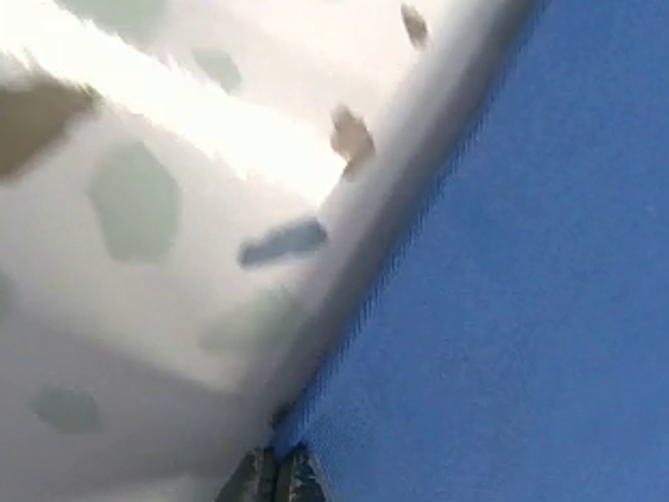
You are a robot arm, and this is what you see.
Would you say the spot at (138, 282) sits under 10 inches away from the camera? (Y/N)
Y
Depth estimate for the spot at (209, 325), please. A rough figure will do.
approx. 6 inches
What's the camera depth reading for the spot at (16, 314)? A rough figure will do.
approx. 5 inches
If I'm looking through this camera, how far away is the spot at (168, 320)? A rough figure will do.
approx. 5 inches
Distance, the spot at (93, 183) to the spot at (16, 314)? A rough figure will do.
approx. 1 inch
